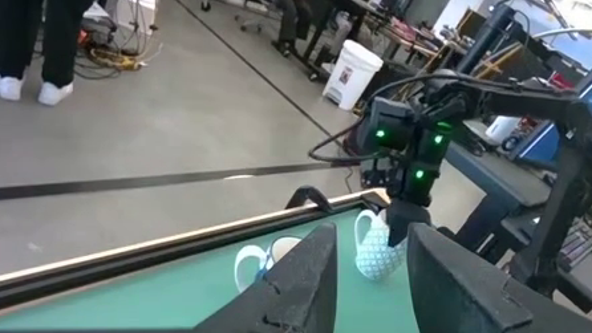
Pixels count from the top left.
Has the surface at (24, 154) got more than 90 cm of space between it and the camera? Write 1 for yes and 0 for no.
1
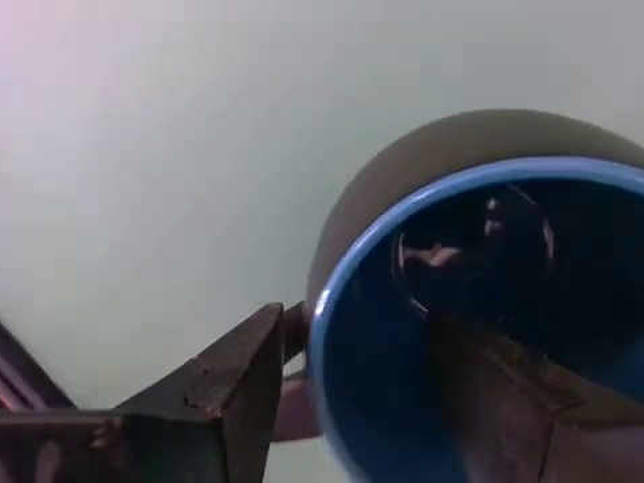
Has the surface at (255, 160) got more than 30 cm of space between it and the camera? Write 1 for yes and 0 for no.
0
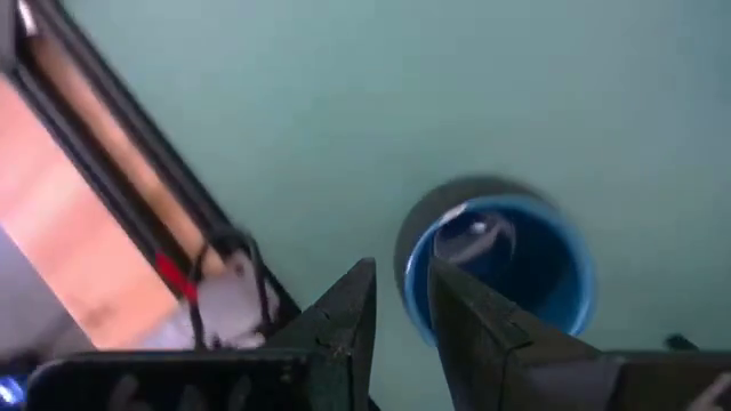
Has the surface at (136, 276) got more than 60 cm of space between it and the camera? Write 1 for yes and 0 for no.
0
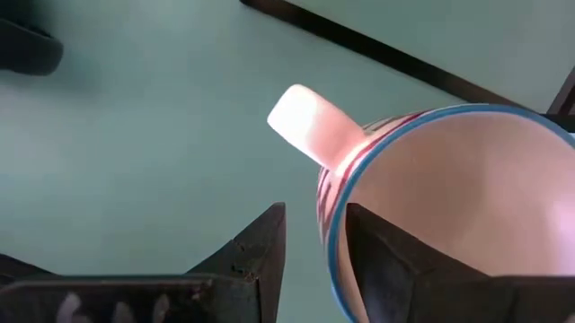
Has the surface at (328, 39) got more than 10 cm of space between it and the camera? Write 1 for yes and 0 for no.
1
